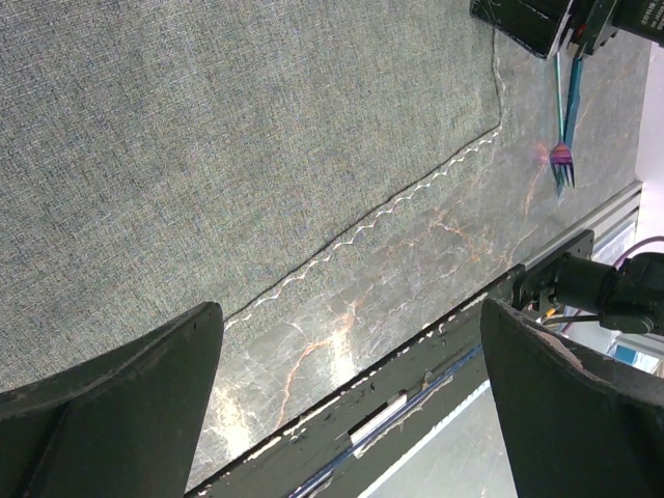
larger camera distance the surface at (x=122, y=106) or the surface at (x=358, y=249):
The surface at (x=358, y=249)
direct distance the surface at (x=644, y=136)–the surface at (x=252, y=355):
28.2 inches
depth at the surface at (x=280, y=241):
11.2 inches
